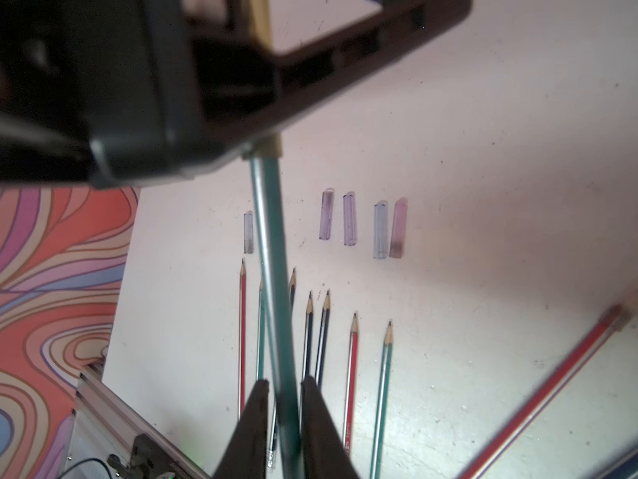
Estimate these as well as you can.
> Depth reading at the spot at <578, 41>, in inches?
Roughly 9.1in.
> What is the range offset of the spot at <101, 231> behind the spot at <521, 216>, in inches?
Around 8.9in deeper.
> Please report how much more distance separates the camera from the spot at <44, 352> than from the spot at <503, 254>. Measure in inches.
Around 7.0in deeper.
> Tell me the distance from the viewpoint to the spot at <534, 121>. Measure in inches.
Looks like 9.1in.
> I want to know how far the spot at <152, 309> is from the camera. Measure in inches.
It's roughly 15.1in from the lens.
